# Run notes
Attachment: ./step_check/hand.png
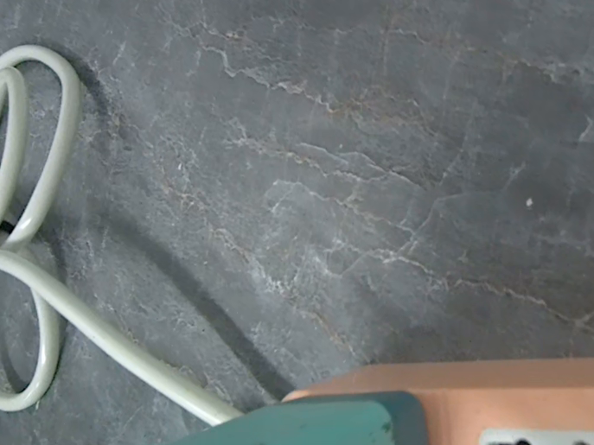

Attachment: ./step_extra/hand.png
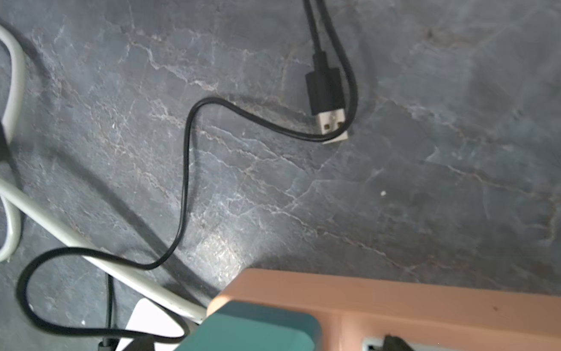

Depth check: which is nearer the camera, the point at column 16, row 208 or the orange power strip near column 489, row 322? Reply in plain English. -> The orange power strip near column 489, row 322 sits closer.
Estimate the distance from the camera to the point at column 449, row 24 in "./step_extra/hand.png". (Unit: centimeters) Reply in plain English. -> It's roughly 11.5 centimeters from the lens.
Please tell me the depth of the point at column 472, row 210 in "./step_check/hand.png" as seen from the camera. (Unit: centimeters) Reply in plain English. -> 15.8 centimeters or so.
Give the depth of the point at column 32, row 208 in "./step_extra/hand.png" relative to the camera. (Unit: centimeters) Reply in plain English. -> 15.0 centimeters, roughly.
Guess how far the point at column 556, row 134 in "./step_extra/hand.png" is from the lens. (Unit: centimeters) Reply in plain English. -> 10.7 centimeters or so.
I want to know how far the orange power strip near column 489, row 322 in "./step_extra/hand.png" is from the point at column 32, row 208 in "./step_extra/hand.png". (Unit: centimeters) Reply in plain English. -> My estimate is 21.2 centimeters.
